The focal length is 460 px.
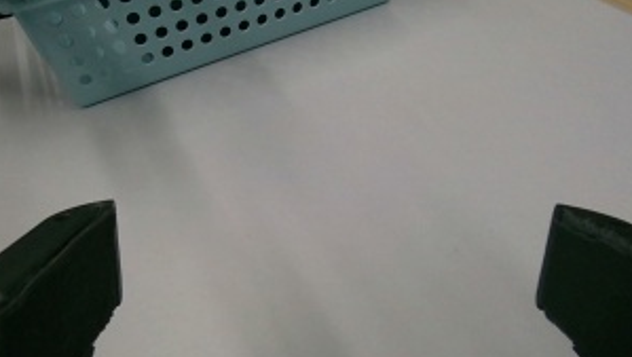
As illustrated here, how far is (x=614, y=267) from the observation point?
0.076m

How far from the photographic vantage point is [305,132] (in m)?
0.292

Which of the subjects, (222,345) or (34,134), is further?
(34,134)

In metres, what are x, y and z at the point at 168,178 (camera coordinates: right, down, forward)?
(-0.090, 0.000, 0.272)

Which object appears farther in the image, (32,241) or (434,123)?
(434,123)

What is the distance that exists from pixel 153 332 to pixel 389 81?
0.723ft

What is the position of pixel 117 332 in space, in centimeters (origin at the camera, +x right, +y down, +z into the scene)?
(-9.3, 7.2, 20.7)

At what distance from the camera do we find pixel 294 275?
223mm

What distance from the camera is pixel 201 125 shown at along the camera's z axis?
302 millimetres

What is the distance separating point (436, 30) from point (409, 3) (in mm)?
47

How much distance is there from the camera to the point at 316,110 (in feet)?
1.004

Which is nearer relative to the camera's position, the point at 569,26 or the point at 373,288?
the point at 373,288

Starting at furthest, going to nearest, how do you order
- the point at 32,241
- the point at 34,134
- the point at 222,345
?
the point at 34,134
the point at 222,345
the point at 32,241

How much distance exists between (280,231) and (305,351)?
0.217 ft

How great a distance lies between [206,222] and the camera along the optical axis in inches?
9.75

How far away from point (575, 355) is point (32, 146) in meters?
0.329

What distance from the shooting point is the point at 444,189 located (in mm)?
256

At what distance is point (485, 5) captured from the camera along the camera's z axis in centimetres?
38.3

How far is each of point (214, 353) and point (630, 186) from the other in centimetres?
22.6

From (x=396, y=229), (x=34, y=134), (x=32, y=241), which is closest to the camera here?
(x=32, y=241)

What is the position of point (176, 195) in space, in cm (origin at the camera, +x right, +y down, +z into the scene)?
(-8.1, 1.0, 26.2)

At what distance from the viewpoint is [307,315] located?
0.686 feet

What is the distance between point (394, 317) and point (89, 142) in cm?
22.4
